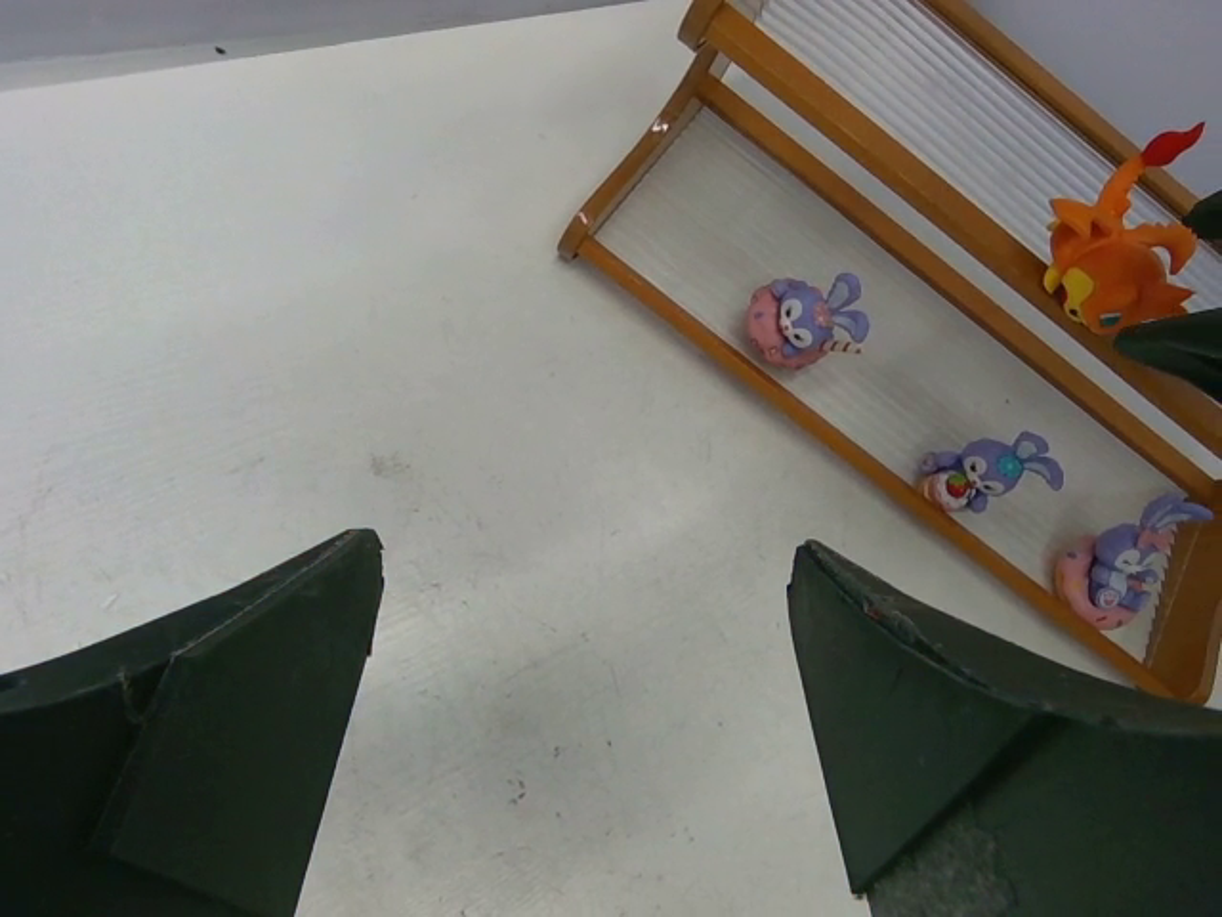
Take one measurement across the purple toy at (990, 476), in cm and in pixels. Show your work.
Physical span ≈ 3.5 cm
Endpoints: (981, 441), (996, 496)
Span in pixels = √((996 - 981)² + (496 - 441)²) = 57 px
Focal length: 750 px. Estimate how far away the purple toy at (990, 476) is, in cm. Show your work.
Depth = focal length · physical span / span in pixels = 750 · 3.5 / 57 = 46.1 cm
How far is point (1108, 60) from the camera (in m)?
0.65
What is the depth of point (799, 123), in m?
0.54
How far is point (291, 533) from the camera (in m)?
0.36
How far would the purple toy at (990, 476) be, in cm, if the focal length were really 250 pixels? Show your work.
Depth = focal length · physical span / span in pixels = 250 · 3.5 / 57 = 15.4 cm
